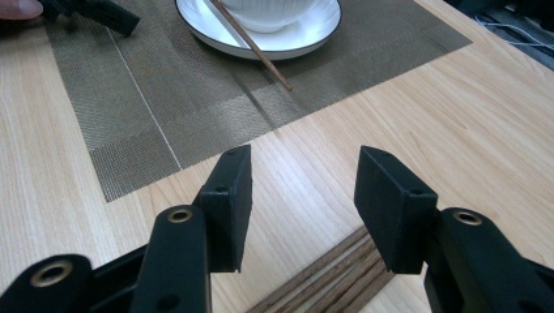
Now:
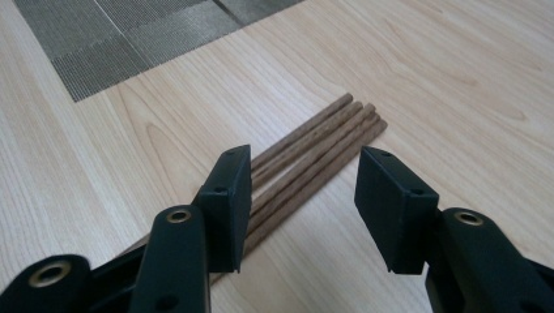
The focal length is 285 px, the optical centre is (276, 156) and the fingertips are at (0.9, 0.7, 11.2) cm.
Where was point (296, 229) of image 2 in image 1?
out of view
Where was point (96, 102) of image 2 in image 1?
[127, 204]
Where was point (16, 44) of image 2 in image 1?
[60, 130]
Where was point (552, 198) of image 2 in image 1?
out of view
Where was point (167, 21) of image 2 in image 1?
[203, 116]
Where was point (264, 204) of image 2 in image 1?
out of view
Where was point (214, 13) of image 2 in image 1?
[248, 111]
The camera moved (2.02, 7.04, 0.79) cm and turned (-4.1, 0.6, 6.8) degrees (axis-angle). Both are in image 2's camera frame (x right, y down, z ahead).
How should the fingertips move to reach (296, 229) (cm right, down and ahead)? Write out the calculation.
Same point in image 1: out of view, so can't triangulate
Depth ≈ 16.1 cm
Right of the camera = (x - centre x) · depth / focal length = (296 - 276) · 16.1 / 285 = 1.1 cm
Down from the camera = (y - centre y) · depth / focal length = (229 - 156) · 16.1 / 285 = 4.1 cm
From the fingertips = (right, down, depth) - fingertips = (1.1, 4.1, 16.1) - (0.9, 0.7, 11.2) = (0.2, 3.4, 4.9) cm
Between the fingers? no
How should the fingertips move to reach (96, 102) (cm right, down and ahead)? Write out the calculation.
Same point in image 1: (127, 204)
Lens distortion: small
Without the rotation = (127, 204) rotated by (4.1, -0.6, -6.8) degrees = (130, 201)
Shift in y = 201 - 102 = 99 px
Pixels from centre = 201 - 156 = 45 px
Depth = (focal length · move down - pixels from centre · move ahead) / shift = (285 · 7.04 - 45 · 0.79) / 99 = (2006.4 - 35.55) / 99 = 1970.85 / 99 = 19.9 cm
Right of the camera = (x - centre x) · depth / focal length = (96 - 276) · 19.9 / 285 = -12.6 cm
Down from the camera = (y - centre y) · depth / focal length = (102 - 156) · 19.9 / 285 = -3.8 cm
From the fingertips = (right, down, depth) - fingertips = (-12.6, -3.8, 19.9) - (0.9, 0.7, 11.2) = (-13.5, -4.5, 8.7) cm
Between the fingers? no
